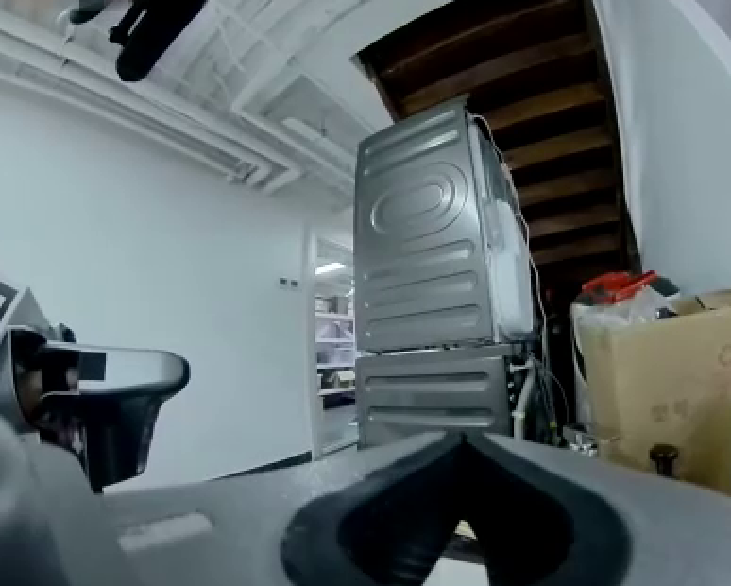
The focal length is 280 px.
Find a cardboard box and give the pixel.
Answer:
(730, 356)

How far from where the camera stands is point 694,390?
0.201 meters

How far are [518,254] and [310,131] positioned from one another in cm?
172.2

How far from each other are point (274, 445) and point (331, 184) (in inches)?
89.79

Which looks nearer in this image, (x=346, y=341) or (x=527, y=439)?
(x=527, y=439)

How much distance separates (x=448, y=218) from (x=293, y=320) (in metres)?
2.007

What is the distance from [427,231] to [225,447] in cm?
205.4

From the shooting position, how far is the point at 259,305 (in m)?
2.359

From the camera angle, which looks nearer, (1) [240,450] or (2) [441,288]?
(2) [441,288]

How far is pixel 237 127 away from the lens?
71.85 inches

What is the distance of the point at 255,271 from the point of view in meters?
2.379

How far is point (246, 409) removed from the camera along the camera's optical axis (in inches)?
82.88

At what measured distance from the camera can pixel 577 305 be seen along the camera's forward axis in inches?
44.42

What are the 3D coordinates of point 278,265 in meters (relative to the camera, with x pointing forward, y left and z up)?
(2.541, 0.751, 0.231)

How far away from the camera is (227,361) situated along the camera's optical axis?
2.087m

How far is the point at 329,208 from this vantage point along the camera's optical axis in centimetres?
307.3

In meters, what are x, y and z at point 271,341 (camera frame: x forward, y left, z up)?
(2.376, 0.770, -0.382)

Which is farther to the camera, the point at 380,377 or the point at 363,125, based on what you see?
the point at 363,125
